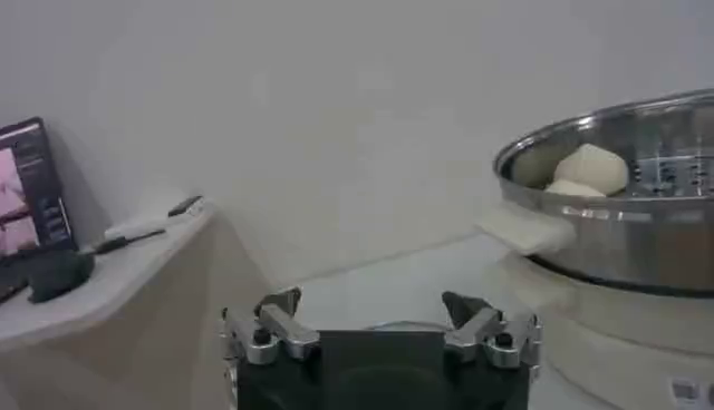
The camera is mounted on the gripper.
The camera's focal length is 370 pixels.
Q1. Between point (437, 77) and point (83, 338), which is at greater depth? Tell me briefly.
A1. That's point (83, 338).

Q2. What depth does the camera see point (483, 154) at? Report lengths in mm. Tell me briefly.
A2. About 670 mm.

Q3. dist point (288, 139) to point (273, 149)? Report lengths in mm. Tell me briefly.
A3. Somewhere around 34 mm.

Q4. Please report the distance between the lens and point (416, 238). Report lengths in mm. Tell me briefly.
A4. It's about 731 mm away.

